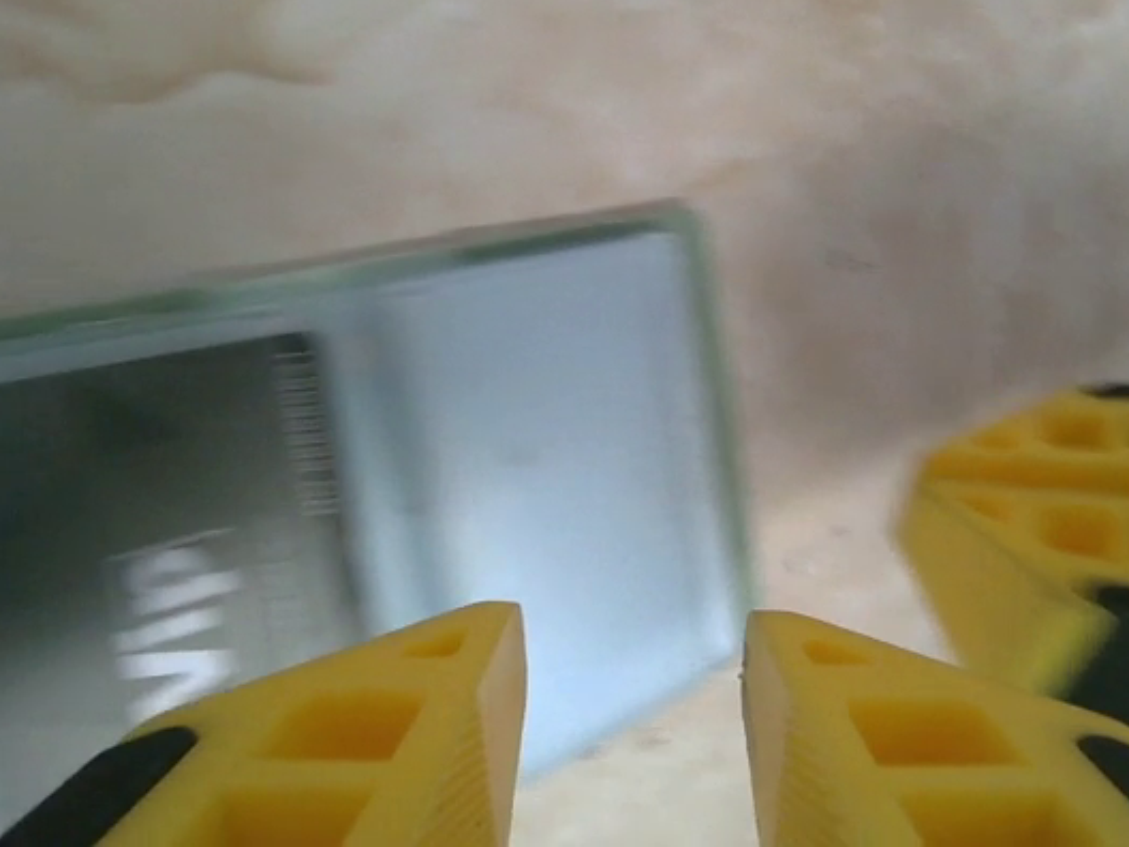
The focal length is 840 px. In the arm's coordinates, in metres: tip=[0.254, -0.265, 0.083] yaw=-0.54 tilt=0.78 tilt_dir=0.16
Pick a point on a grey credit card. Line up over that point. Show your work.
Grey credit card: pixel (152, 535)
Where the gripper would land: (412, 542)
Offset right in the picture ≈ -0.039 m
Offset up in the picture ≈ 0.006 m
Picture right, in the arm's axes = (cos(yaw), sin(yaw)) = (cos(-0.54), sin(-0.54)) = (0.858, -0.514)
Picture up, in the arm's axes = (-sin(yaw), cos(yaw)) = (0.514, 0.858)
Move = offset right × picture right + offset up × picture up = -0.039 × (0.858, -0.514) + 0.006 × (0.514, 0.858) = (-0.030, 0.025) m
Target = tip + move = (0.254, -0.265) + (-0.030, 0.025) = (0.224, -0.240) m
Length of the move = √((-0.030)² + 0.025²) = 0.039 m
Already lined up (within 0.02 m)? 0.039 ≥ 0.02, so no
